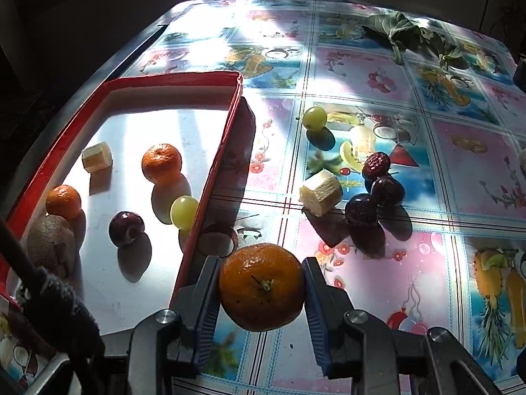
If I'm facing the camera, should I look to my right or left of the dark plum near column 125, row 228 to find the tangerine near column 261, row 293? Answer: left
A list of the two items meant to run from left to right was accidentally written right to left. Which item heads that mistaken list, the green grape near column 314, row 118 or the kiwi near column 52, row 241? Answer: the green grape
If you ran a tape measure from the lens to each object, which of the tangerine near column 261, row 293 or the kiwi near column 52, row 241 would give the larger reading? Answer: the kiwi
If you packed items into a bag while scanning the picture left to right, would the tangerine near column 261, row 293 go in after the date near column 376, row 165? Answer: no
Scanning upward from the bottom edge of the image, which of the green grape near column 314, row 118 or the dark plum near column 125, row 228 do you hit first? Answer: the dark plum
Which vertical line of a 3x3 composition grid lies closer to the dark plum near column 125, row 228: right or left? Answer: left
